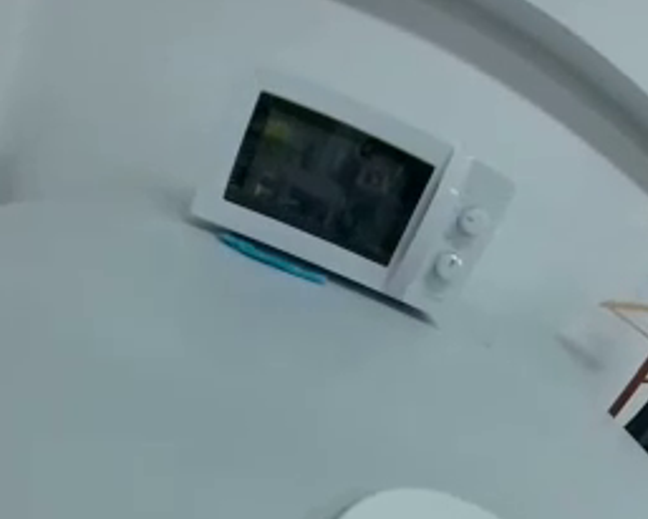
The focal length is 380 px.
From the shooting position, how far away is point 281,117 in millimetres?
564

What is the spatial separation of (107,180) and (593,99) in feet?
4.470

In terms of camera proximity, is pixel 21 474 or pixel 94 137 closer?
pixel 21 474

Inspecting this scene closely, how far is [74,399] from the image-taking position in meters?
0.170

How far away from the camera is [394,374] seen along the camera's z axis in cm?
34.9

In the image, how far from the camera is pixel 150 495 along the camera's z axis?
13.1cm

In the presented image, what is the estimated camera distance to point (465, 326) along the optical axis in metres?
0.706

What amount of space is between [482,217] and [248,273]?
1.109ft

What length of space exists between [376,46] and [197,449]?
1.070 m

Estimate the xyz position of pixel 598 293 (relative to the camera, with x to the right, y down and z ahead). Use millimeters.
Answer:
(855, 54, 1037)

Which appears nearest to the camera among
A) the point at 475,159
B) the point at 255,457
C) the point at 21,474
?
the point at 21,474

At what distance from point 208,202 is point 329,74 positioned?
606mm

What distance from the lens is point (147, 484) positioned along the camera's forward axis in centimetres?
13.6

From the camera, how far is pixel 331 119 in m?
0.561

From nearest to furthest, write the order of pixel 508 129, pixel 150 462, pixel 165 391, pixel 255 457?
1. pixel 150 462
2. pixel 255 457
3. pixel 165 391
4. pixel 508 129

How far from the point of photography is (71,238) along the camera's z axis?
0.385 m

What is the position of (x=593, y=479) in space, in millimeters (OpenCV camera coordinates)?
(279, 208, 284)

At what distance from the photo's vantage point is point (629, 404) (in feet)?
2.872

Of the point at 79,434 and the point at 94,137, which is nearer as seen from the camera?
the point at 79,434

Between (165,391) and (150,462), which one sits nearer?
(150,462)

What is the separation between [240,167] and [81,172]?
0.773 m

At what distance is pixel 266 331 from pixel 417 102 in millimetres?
876

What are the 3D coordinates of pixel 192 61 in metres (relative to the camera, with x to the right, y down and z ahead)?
(-0.344, -0.536, 1.027)
